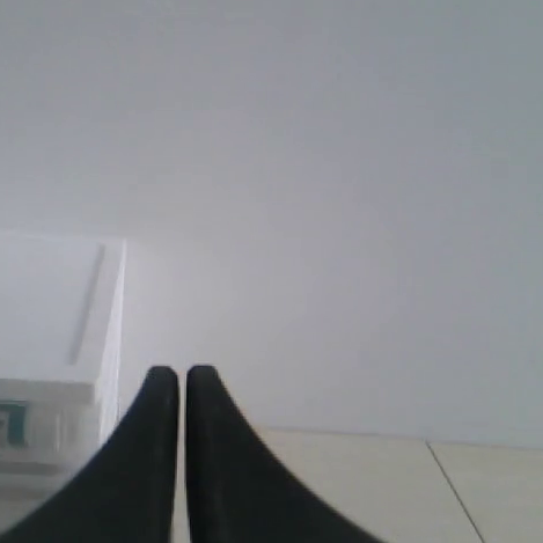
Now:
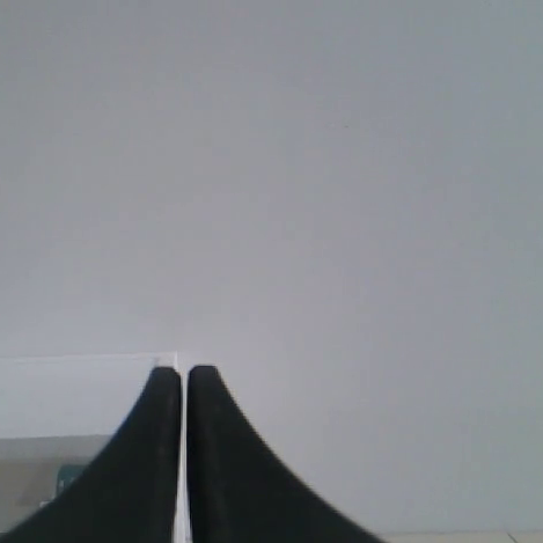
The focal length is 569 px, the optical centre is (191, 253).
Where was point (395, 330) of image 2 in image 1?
[371, 253]
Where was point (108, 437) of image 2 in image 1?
[37, 383]
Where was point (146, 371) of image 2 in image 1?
[88, 275]
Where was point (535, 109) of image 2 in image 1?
out of view
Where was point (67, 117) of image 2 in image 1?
out of view
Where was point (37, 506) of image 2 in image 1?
out of view
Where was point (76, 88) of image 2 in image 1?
out of view
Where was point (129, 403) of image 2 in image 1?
[65, 329]
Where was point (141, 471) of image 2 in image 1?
on the gripper
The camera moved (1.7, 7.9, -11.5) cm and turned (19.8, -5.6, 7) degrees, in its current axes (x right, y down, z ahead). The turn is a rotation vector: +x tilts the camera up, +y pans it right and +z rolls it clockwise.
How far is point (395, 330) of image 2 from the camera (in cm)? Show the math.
Same point in image 1: (371, 253)
Lens distortion: small
With the camera's turn undone = (371, 253) rotated by (-19.8, 5.6, -7) degrees = (458, 433)
Shift in y = 433 − 330 = 103 px
Pixels from centre = 433 − 253 = 180 px
Depth = (focal length × move down − pixels from centre × move ahead) / shift = (569 × 7.9 − 180 × (-11.5)) / 103 = (4495.1 − (-2070)) / 103 = 6565.1 / 103 = 63.7 cm
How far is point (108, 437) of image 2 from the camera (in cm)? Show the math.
Same point in image 1: (37, 383)
Lens distortion: small
With the camera's turn undone = (37, 383) rotated by (-19.8, 5.6, -7) degrees = (108, 630)
Shift in y = 630 − 437 = 193 px
Pixels from centre = 630 − 253 = 377 px
Depth = (focal length × move down − pixels from centre × move ahead) / shift = (569 × 7.9 − 377 × (-11.5)) / 193 = (4495.1 − (-4335.5)) / 193 = 8830.6 / 193 = 45.8 cm
